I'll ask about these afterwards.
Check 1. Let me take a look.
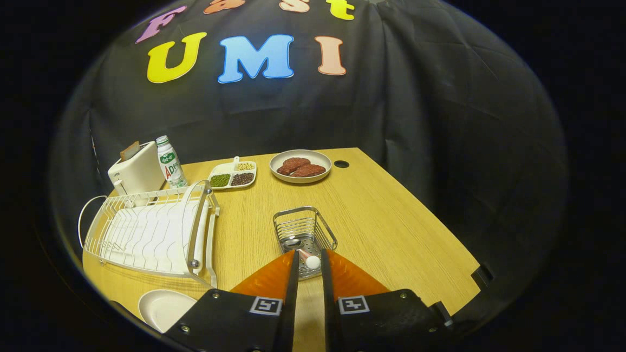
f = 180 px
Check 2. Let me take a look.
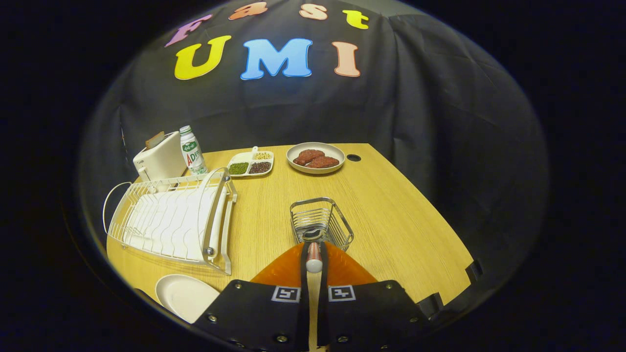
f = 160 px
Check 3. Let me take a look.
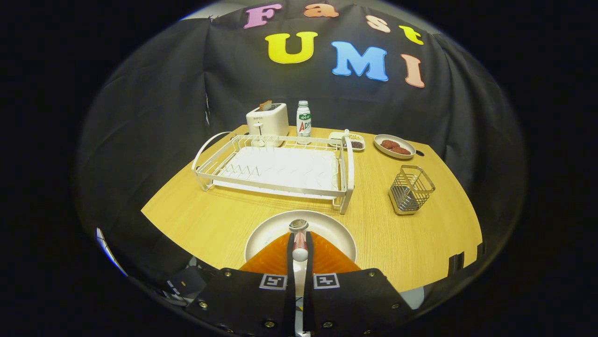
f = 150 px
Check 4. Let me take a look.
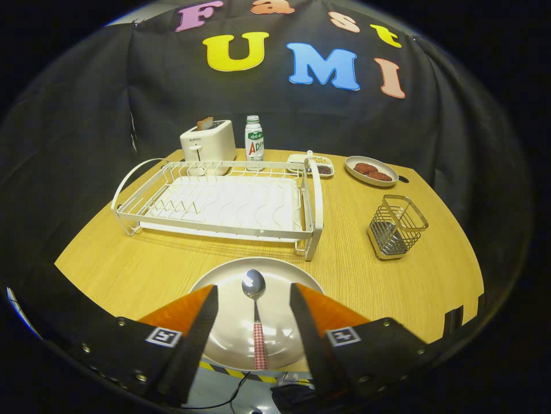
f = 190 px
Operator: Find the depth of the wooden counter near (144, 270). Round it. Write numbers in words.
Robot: Twenty-seven centimetres.
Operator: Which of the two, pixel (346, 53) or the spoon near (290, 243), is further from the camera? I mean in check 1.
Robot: Pixel (346, 53).
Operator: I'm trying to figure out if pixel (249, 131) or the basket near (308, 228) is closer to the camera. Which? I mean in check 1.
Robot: The basket near (308, 228).
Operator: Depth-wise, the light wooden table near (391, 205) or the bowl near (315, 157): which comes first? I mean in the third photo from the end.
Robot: The light wooden table.
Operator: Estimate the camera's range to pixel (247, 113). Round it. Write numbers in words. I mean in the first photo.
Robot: Seventy-four centimetres.
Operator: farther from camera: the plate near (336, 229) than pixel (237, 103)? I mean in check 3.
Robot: No.
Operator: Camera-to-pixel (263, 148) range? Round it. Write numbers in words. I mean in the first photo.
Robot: Eighty-five centimetres.
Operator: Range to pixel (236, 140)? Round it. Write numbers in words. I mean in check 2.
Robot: Seventy-three centimetres.
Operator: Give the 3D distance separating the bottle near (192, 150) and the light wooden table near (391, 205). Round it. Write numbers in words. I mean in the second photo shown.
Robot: Fifty-eight centimetres.
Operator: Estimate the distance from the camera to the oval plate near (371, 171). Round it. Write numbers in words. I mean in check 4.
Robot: Sixty-one centimetres.
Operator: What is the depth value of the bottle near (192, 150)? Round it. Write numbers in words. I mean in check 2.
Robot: Thirty-six centimetres.
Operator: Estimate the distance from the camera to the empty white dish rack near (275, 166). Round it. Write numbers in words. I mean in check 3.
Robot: Forty-seven centimetres.
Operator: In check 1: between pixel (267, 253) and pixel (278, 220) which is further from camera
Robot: Pixel (278, 220).
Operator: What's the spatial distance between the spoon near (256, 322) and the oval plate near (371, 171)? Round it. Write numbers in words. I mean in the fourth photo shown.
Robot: Sixty-four centimetres.
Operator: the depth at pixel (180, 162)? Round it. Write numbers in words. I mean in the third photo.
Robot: Sixty-three centimetres.
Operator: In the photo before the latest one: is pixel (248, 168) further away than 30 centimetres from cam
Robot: Yes.
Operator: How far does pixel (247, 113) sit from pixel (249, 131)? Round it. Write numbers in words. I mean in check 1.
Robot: Ten centimetres.
